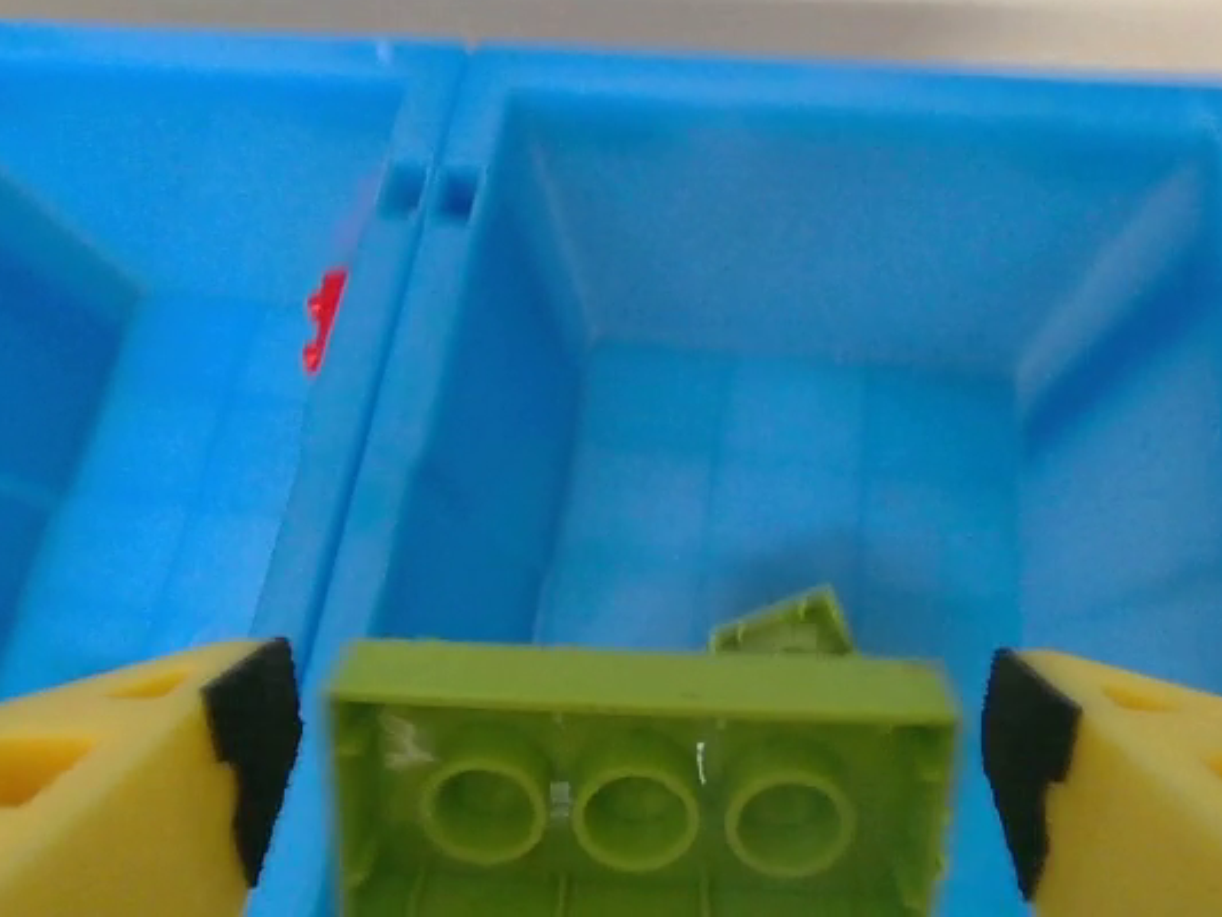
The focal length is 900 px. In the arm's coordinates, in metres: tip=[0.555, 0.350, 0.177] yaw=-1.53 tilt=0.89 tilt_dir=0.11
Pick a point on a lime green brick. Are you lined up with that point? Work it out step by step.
Lime green brick: at (638, 792)
Going straight down, the gripper lands at: (641, 689)
Gap right in the picture ≈ 0.000 m
Gap up in the picture ≈ -0.010 m
Picture right, in the arm's axes = (cos(yaw), sin(yaw)) = (cos(-1.53), sin(-1.53)) = (0.041, -0.999)
Picture up, in the arm's axes = (-sin(yaw), cos(yaw)) = (0.999, 0.041)
Move = gap right · picture right + gap up · picture up = 0.000 · (0.041, -0.999) + (-0.010) · (0.999, 0.041) = (-0.010, 0.000) m
New position = tip + move = (0.555, 0.350) + (-0.010, 0.000) = (0.545, 0.350) m
Length of the move = √((-0.010)² + 0.000²) = 0.010 m
Lined up (within 0.02 m)? 0.010 < 0.02, so yes
